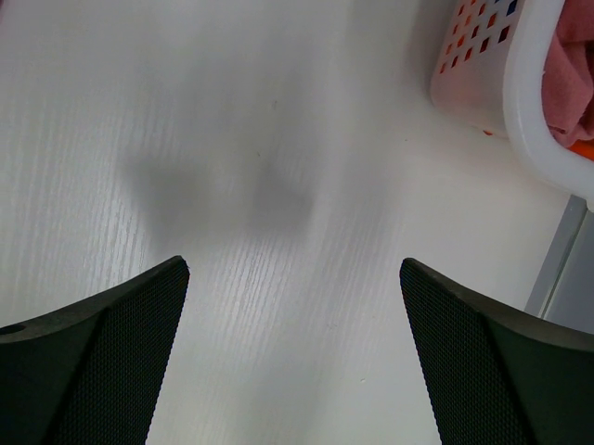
**What depth would a depth sensor at the camera report for the spot at (x=574, y=135)? Use a full sentence.**
From the lens, the spot at (x=574, y=135) is about 151 mm away.

**Is the spot at (x=132, y=24) less than 370 mm from the camera?**
Yes.

**From where this photo was taken, how far away is the spot at (x=281, y=166)? Use a full sentence.**
The distance from the camera to the spot at (x=281, y=166) is 207 mm.

**So how far away from us is the spot at (x=191, y=260) in this picture? Use a full sentence.**
The estimated depth of the spot at (x=191, y=260) from the camera is 205 mm.

**The spot at (x=535, y=193) or the spot at (x=81, y=218), farther from camera? Use a full sentence.**
Comparing the spot at (x=81, y=218) and the spot at (x=535, y=193), the more distant object is the spot at (x=535, y=193).

**How far is the spot at (x=236, y=198) from where the picture was taken? Use a full sentence.**
In this image, the depth of the spot at (x=236, y=198) is roughly 204 mm.

**I need the actual distance from the spot at (x=236, y=198) to the spot at (x=81, y=218), not the on-screen one. Use a full sentence.**
distance from the spot at (x=236, y=198) to the spot at (x=81, y=218) is roughly 80 mm

**What distance separates the spot at (x=574, y=135) from the spot at (x=191, y=260)? Reply in plain English.**
Straight-line distance, the spot at (x=574, y=135) to the spot at (x=191, y=260): 193 mm.

